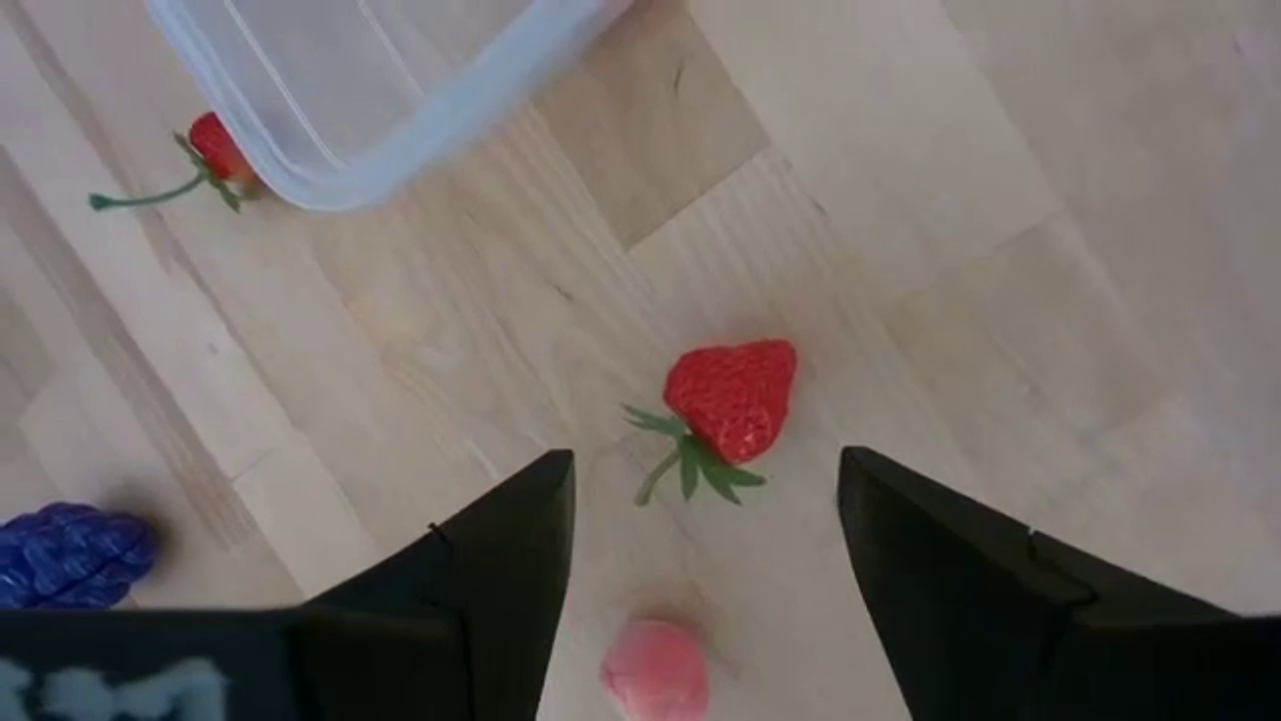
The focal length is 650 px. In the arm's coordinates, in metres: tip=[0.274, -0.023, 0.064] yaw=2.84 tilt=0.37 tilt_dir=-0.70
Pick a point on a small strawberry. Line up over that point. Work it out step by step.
Small strawberry: at (727, 389)
Spot straight below the gripper: (757, 397)
Error right in the image ≈ -0.008 m
Error up in the image ≈ 0.001 m
Image right, in the arm's axes = (cos(yaw), sin(yaw)) = (cos(2.84), sin(2.84)) = (-0.955, 0.297)
Image up, in the arm's axes = (-sin(yaw), cos(yaw)) = (-0.297, -0.955)
Move = error right * image right + error up * image up = -0.008 * (-0.955, 0.297) + 0.001 * (-0.297, -0.955) = (0.007, -0.003) m
New position = tip + move = (0.274, -0.023) + (0.007, -0.003) = (0.281, -0.026) m
Length of the move = sqrt(0.007^2 + (-0.003)^2) = 0.008 m
Lined up before the move (within 0.02 m)? 0.008 < 0.02, so yes
